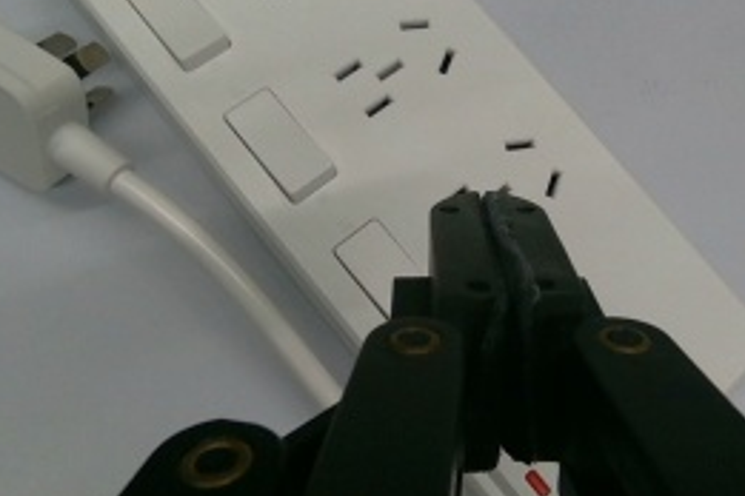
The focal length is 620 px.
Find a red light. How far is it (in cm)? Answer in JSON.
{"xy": [538, 483], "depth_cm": 14.2}
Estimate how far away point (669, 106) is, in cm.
20.1
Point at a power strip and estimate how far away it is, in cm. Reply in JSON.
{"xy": [358, 101], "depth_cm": 16.1}
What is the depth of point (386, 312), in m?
0.148
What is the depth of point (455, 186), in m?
0.159
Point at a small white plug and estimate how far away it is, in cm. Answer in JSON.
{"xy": [1, 84], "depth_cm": 13.5}
